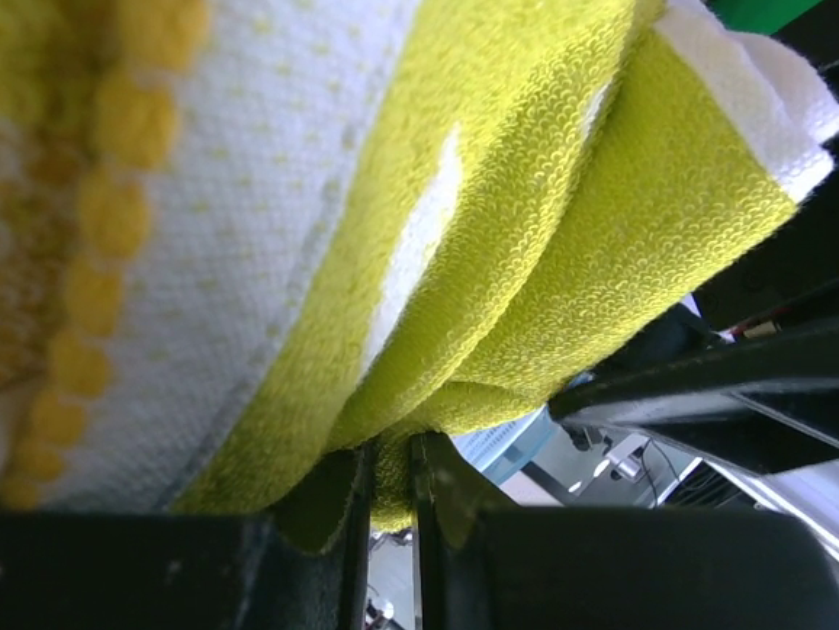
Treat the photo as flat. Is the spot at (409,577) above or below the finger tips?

The spot at (409,577) appears below the finger tips in the photo.

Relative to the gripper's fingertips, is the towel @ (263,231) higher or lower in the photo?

The towel @ (263,231) is higher in the photo.

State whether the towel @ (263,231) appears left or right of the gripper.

The towel @ (263,231) lies to the gripper's left.

